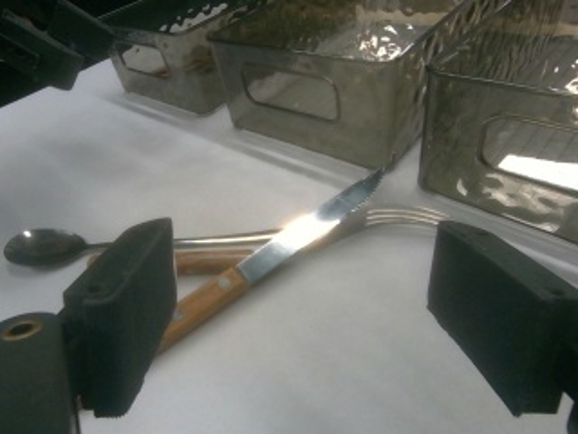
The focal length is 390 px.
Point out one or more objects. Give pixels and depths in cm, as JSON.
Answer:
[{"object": "knife", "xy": [273, 254], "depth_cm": 20.7}]

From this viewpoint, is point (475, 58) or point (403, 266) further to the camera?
point (475, 58)

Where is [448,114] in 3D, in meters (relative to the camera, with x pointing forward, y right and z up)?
(0.204, 0.081, 0.052)

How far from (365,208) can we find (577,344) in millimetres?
161

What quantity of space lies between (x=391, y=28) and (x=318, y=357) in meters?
0.40

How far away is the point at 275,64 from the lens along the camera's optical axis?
26.0 cm

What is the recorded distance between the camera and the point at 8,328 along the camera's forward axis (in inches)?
2.45

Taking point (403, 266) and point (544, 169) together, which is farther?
point (544, 169)

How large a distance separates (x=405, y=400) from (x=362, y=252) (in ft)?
0.27

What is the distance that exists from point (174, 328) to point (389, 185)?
0.518 feet

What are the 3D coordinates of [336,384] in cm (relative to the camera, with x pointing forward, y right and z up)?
(16.8, 2.0, -7.1)

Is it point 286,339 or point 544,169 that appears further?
point 544,169

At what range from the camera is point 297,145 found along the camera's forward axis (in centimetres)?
30.4

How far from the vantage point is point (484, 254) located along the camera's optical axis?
82 millimetres

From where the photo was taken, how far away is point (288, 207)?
255 millimetres

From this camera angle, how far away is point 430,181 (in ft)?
0.78

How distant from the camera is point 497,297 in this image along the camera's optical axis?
7.8 cm

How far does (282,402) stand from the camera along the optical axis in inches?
6.48
